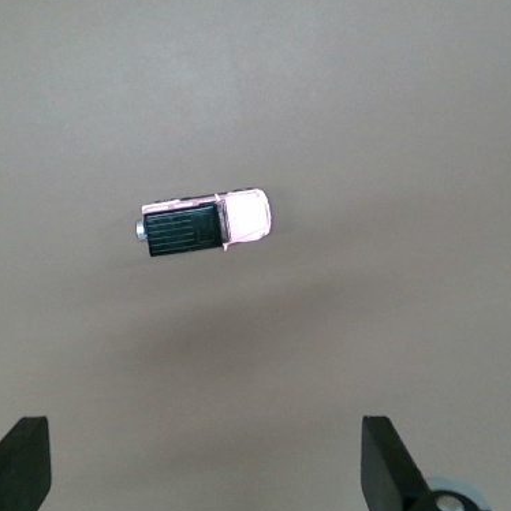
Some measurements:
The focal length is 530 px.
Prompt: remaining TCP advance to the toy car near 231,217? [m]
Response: approximately 0.363 metres

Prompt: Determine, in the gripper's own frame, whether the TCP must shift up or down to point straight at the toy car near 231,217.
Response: up

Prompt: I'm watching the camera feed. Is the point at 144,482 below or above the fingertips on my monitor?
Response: below

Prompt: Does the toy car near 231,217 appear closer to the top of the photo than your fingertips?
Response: yes

